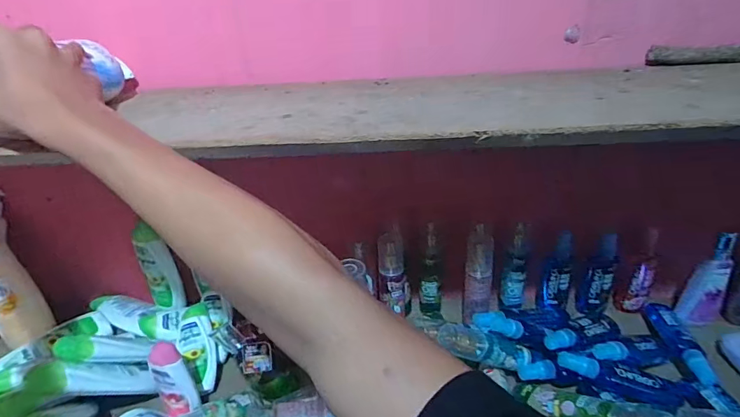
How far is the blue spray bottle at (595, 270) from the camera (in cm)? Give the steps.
Opposite edges: (611, 232), (585, 314)
Actual size ~ 12.7 cm
Apparent size = sqrt((611 - 585)**2 + (314 - 232)**2) = 86 px
Focal length ~ 440 px
Depth = focal length * actual size / apparent size = 440 * 12.7 / 86 = 65.0 cm
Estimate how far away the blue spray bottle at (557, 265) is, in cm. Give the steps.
Opposite edges: (565, 231), (549, 309)
Actual size ~ 12.0 cm
Apparent size = sqrt((565 - 549)**2 + (309 - 231)**2) = 80 px
Depth = focal length * actual size / apparent size = 440 * 12.0 / 80 = 66.0 cm
